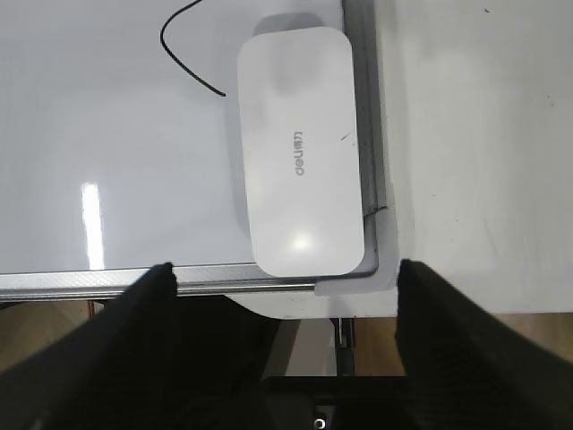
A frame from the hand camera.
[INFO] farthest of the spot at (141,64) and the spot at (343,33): spot at (141,64)
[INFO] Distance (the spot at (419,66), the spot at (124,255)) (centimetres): 21.0
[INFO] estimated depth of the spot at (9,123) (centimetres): 28.3
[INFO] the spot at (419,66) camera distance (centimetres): 25.0
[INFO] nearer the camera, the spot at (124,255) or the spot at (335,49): spot at (335,49)
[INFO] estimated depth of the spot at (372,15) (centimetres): 24.3
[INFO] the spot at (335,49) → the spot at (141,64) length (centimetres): 12.0
